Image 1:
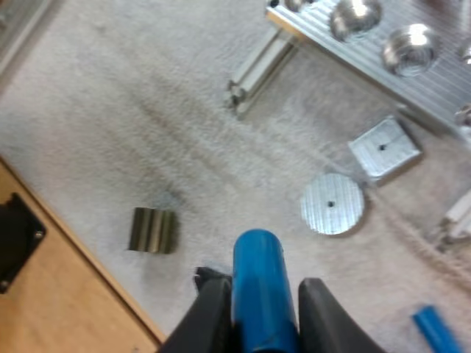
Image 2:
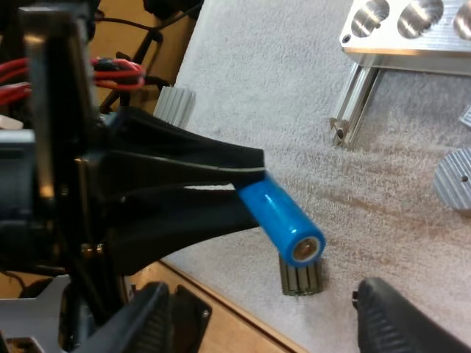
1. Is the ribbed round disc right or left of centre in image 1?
right
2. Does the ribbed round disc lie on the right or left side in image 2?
right
